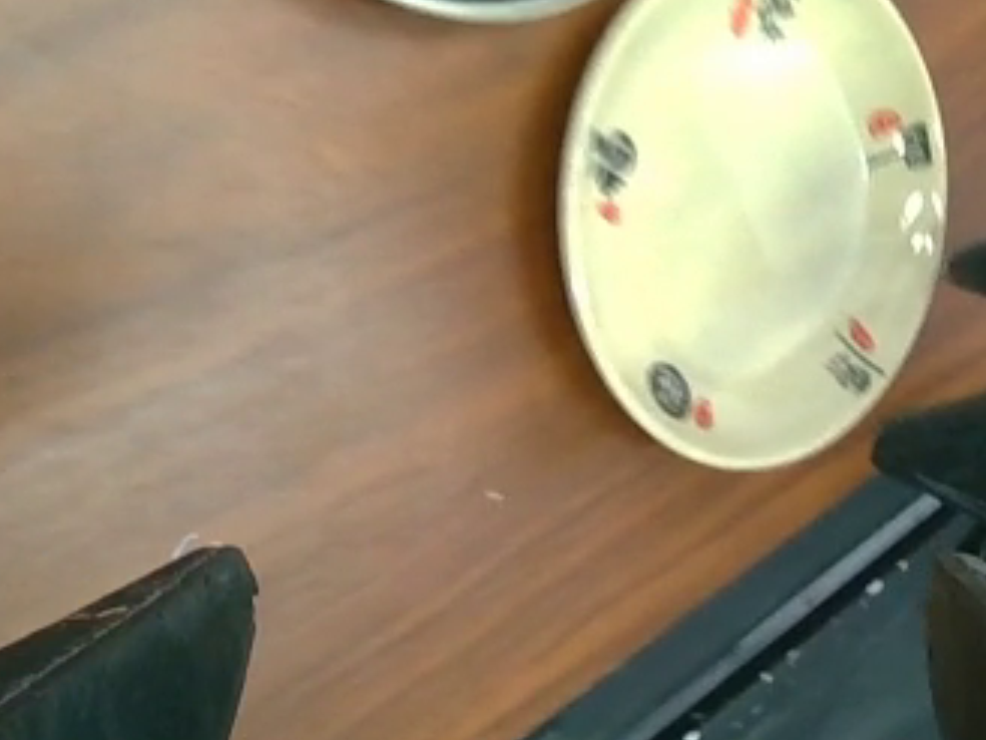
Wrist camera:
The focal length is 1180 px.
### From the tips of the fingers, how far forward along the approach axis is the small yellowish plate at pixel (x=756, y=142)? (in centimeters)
About 20.5 cm.

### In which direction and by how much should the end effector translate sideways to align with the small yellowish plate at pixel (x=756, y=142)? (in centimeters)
Roughly 4.1 cm right.

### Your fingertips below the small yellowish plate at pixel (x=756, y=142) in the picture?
Yes.

